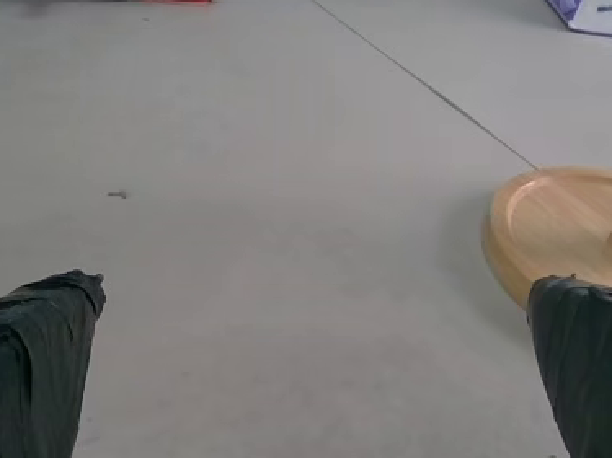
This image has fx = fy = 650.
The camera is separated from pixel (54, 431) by 3 inches.
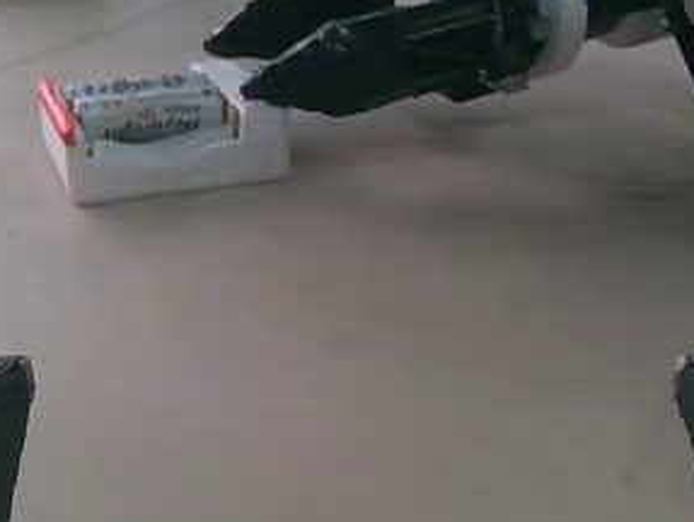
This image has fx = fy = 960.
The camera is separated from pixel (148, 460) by 7 inches.
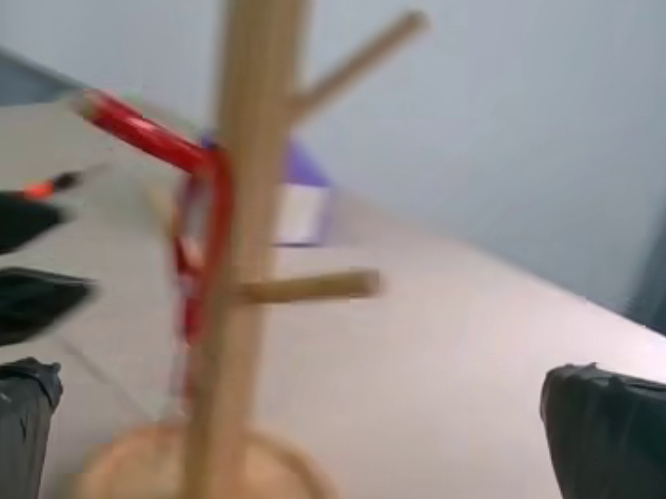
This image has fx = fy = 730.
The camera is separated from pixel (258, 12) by 10 inches.
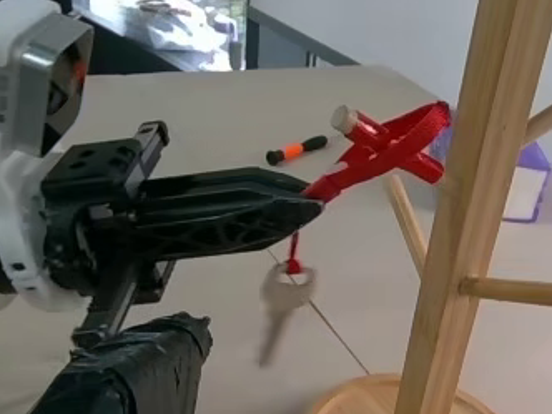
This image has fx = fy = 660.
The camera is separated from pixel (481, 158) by 10 inches.
